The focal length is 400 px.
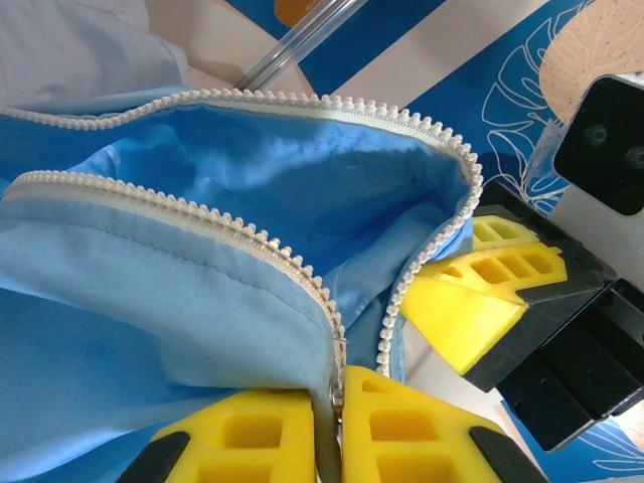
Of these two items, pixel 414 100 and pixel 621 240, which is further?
pixel 414 100

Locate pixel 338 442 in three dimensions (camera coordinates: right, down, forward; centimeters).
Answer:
(0.3, 3.9, 7.6)

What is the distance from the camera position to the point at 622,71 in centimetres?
58.6

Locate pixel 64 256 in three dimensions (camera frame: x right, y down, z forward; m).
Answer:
(-0.057, 0.003, 0.087)

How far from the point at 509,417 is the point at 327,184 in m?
0.719

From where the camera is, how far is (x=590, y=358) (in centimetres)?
15.0

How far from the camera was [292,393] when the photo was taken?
79 mm

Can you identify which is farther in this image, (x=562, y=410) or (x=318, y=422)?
(x=562, y=410)

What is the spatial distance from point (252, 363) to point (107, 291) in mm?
36

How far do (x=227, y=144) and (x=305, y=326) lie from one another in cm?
7.1

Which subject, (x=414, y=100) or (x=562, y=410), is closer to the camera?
(x=562, y=410)

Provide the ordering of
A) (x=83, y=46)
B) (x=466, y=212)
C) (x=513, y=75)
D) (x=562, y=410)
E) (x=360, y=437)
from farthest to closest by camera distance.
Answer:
(x=513, y=75) > (x=83, y=46) > (x=562, y=410) > (x=466, y=212) > (x=360, y=437)

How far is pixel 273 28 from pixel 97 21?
1.420ft

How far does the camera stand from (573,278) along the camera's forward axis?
13.4 centimetres

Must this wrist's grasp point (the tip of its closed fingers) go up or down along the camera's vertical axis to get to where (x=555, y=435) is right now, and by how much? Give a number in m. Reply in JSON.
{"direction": "down", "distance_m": 0.040}

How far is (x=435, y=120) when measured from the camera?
0.706 m

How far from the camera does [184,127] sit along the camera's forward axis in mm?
125

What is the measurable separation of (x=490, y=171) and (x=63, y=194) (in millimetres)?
691

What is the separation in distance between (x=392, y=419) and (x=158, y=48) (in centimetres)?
42.9

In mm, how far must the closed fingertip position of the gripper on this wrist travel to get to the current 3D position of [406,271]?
41

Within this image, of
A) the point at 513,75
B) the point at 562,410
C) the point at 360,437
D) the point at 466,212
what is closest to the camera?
the point at 360,437

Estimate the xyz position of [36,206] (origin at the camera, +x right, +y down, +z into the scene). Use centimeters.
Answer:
(-6.4, -0.8, 8.8)

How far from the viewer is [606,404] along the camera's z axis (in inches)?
5.67

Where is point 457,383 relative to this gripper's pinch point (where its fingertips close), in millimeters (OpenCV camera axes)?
(245, 227, 626)

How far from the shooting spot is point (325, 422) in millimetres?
74

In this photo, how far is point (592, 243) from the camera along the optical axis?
160 millimetres

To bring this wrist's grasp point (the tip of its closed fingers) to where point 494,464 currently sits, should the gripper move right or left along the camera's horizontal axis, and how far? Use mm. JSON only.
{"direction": "right", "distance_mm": 22}
